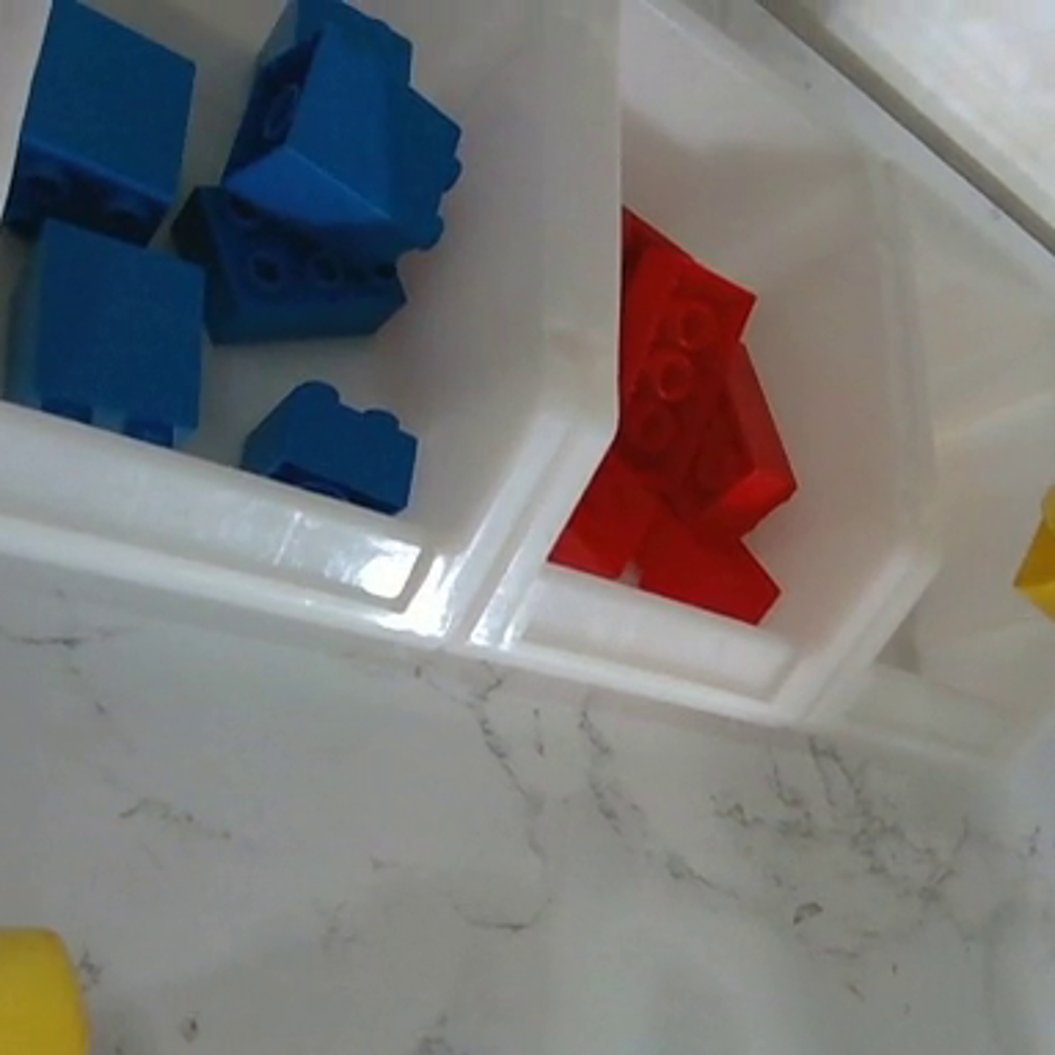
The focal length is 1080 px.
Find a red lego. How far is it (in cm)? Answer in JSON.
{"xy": [703, 571], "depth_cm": 31.6}
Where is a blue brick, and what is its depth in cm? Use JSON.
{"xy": [323, 447], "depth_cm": 24.3}
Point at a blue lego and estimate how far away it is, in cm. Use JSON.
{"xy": [108, 315], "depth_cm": 21.7}
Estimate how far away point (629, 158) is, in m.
0.331
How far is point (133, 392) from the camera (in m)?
0.217
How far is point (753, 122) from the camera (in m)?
0.321
